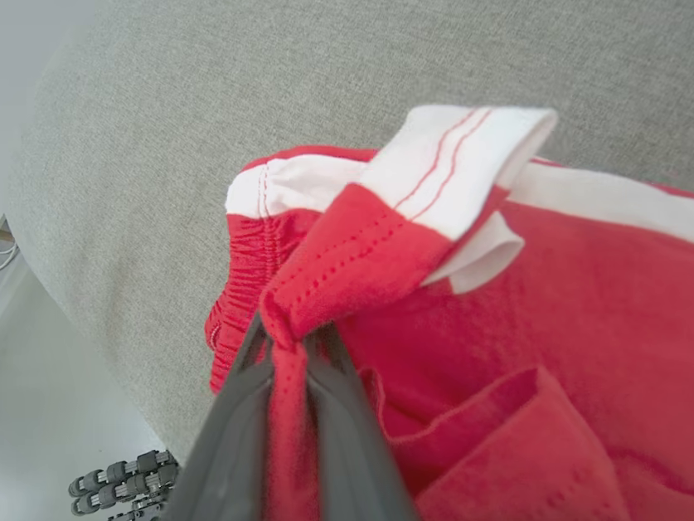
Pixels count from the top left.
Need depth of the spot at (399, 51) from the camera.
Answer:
186 millimetres
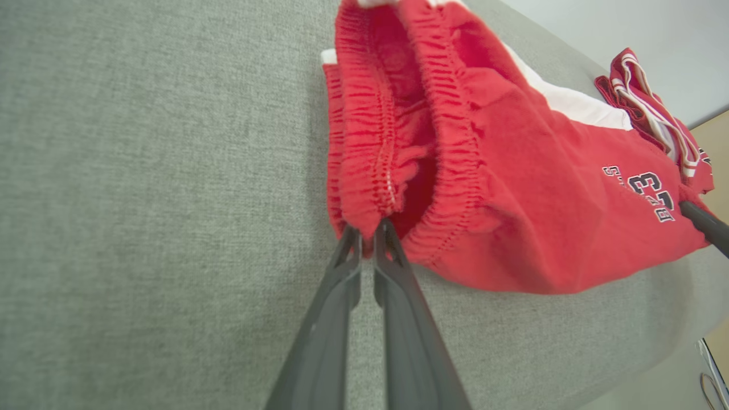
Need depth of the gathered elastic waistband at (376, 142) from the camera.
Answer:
90 millimetres
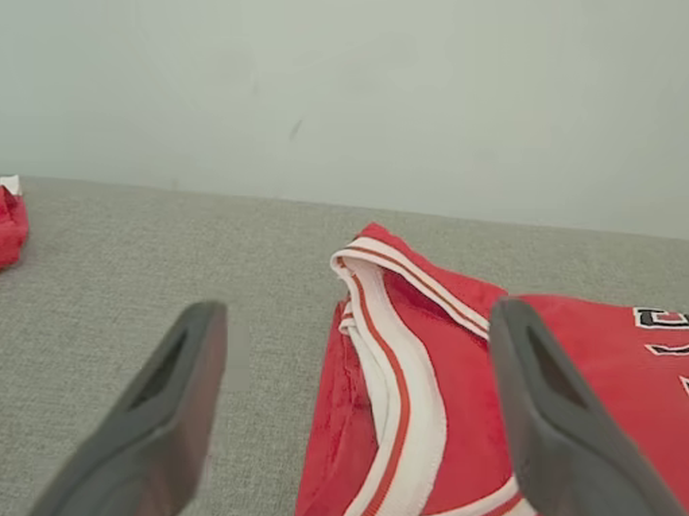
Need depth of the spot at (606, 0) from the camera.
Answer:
534 millimetres
